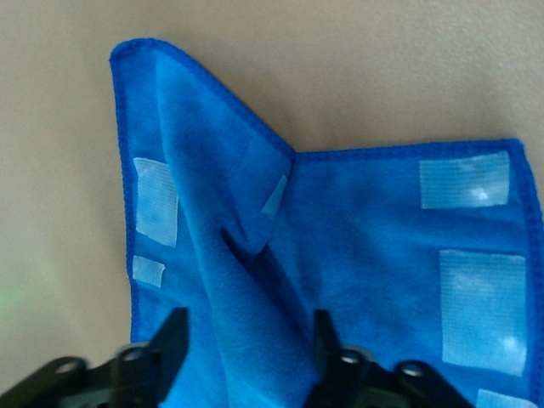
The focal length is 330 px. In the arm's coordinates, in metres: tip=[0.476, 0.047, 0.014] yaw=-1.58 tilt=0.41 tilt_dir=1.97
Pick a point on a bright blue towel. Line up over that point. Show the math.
Bright blue towel: at (414, 241)
Going straight down, the gripper lands at: (252, 325)
Error right in the picture: about 0.071 m
Error up in the picture: about 0.048 m
Picture right, in the arm's axes = (cos(yaw), sin(yaw)) = (cos(-1.58), sin(-1.58)) = (-0.009, -1.000)
Picture up, in the arm's axes = (-sin(yaw), cos(yaw)) = (1.000, -0.009)
Move = error right * picture right + error up * picture up = 0.071 * (-0.009, -1.000) + 0.048 * (1.000, -0.009) = (0.047, -0.071) m
New position = tip + move = (0.476, 0.047) + (0.047, -0.071) = (0.523, -0.024) m
Length of the move = sqrt(0.047^2 + (-0.071)^2) = 0.085 m
Lined up to begin with (within 0.02 m)? 0.085 >= 0.02, so no
